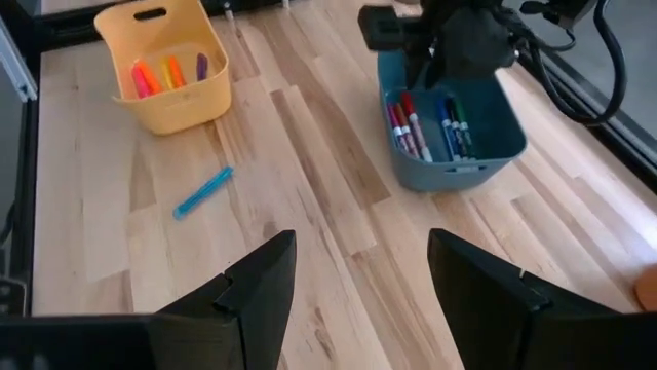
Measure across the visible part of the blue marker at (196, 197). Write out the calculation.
Actual span ~ 8.9 cm
Edge pixels: (173, 217), (232, 169)
Span in the image = sqrt((232 - 173)**2 + (217 - 169)**2) = 76 px
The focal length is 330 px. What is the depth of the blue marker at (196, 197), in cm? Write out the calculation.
Distance from the camera = focal length * actual span / span in the image = 330 * 8.9 / 76 = 38.6 cm
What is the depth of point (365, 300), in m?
0.351
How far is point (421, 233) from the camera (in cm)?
39.1
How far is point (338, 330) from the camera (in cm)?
33.5
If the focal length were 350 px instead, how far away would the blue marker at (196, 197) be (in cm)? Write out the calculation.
Distance from the camera = focal length * actual span / span in the image = 350 * 8.9 / 76 = 41.0 cm
